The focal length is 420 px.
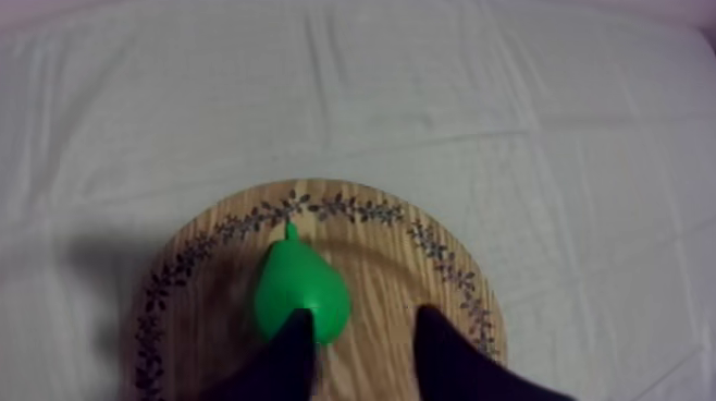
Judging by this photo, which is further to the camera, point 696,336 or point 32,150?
point 696,336

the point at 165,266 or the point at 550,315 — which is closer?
the point at 165,266

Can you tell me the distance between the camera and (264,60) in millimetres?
391

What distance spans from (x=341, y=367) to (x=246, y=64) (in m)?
0.290

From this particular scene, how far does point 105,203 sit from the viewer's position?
324 mm

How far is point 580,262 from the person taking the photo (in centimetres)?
39.9

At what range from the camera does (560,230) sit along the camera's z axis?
40.3 cm

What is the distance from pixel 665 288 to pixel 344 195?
0.424 meters

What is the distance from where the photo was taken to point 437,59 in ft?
1.416

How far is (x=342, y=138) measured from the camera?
381 mm

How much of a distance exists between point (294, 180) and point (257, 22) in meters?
0.188

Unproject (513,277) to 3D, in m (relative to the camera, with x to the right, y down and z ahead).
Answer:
(0.147, 0.072, 0.376)

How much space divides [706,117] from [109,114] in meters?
0.893

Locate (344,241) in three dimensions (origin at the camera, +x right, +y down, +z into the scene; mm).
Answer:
(-11, 33, 342)

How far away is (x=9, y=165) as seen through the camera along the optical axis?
310mm

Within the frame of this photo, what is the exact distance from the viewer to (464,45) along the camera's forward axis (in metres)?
0.447

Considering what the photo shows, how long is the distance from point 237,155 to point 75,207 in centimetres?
16.1

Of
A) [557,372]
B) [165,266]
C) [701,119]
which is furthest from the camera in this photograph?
[701,119]

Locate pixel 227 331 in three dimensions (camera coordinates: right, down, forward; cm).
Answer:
(-10.2, 10.3, 30.9)

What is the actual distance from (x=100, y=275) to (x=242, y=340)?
13.5 centimetres

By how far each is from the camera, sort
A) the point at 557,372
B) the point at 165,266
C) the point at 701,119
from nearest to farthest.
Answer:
the point at 165,266 < the point at 557,372 < the point at 701,119

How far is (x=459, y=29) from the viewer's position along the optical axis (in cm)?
45.5

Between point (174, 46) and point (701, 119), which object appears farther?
point (701, 119)
